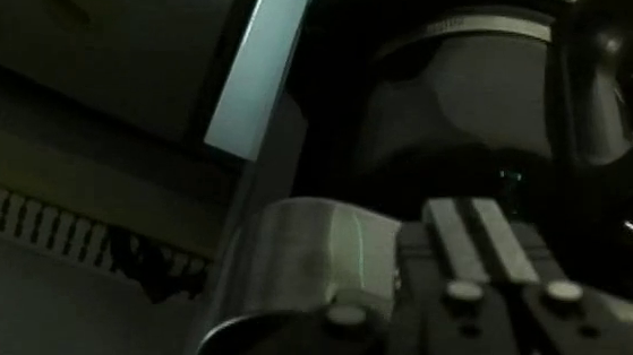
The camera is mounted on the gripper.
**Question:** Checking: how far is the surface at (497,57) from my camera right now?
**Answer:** The depth is 0.356m.

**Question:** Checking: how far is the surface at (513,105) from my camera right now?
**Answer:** The depth is 0.338m.

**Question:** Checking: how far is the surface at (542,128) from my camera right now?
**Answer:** The depth is 0.331m.

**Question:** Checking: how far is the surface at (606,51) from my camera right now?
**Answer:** The depth is 0.342m.

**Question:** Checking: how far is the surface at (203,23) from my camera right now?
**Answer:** The depth is 0.656m.

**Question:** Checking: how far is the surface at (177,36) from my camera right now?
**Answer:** The depth is 0.669m.

